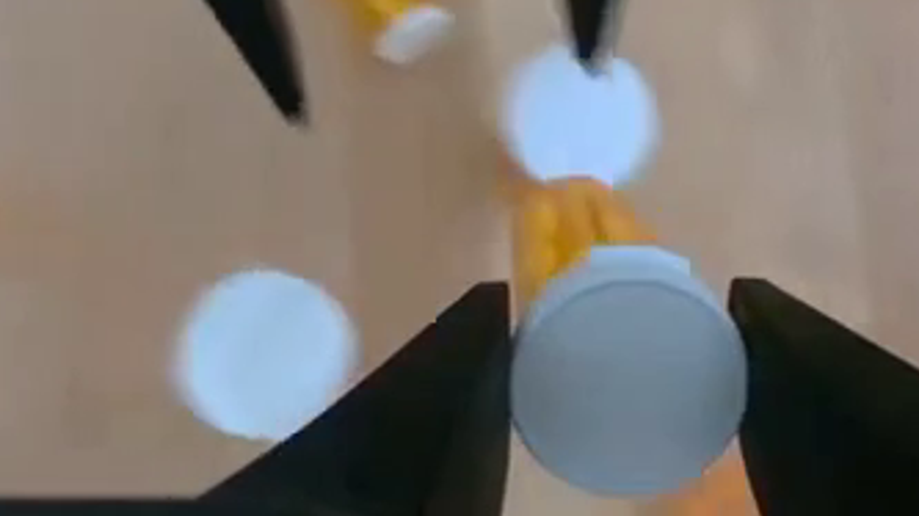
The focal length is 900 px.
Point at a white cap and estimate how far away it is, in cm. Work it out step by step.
Position in the image: (630, 349)
Edge pixels: (629, 249), (629, 495)
Span in the image = 495 - 249 = 246 px
True span ≈ 2.6 cm
Depth = focal length · true span / span in the image = 900 · 2.6 / 246 = 9.5 cm
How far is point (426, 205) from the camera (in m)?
0.317
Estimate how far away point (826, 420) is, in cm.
7.6
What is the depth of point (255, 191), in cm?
31.1
